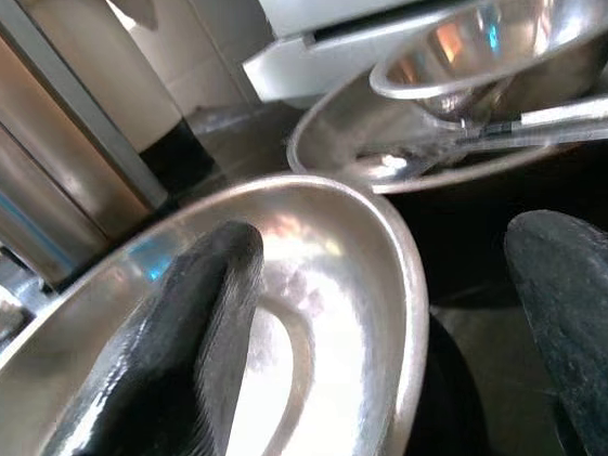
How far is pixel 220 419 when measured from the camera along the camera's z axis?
0.222 feet

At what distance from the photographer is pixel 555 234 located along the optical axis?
0.265ft

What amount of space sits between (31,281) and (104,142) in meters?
0.13

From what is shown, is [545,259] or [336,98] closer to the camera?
[545,259]

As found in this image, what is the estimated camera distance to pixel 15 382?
0.611 feet

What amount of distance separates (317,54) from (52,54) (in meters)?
0.23

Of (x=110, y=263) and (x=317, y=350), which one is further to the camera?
(x=110, y=263)

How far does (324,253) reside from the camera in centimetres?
16.8

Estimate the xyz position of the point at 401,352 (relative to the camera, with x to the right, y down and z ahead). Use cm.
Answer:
(2.3, 2.9, 10.2)

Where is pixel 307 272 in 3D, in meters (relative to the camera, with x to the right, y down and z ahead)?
(0.001, 0.018, 0.172)

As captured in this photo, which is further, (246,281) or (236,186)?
(236,186)

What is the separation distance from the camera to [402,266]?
0.12 m

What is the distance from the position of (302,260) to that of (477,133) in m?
0.08

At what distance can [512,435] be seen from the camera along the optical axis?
107mm

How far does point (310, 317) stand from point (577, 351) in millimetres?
101

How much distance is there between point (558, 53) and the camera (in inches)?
6.37

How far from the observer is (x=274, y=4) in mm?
420

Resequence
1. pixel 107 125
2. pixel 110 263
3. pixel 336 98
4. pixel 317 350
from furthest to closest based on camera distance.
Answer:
pixel 107 125, pixel 336 98, pixel 110 263, pixel 317 350

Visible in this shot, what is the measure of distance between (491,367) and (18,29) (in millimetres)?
310

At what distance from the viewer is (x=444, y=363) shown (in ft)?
0.43

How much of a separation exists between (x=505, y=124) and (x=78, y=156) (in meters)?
0.27

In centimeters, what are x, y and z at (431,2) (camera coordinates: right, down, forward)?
(9.2, -16.2, 30.8)

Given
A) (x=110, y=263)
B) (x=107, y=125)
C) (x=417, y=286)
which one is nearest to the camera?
(x=417, y=286)
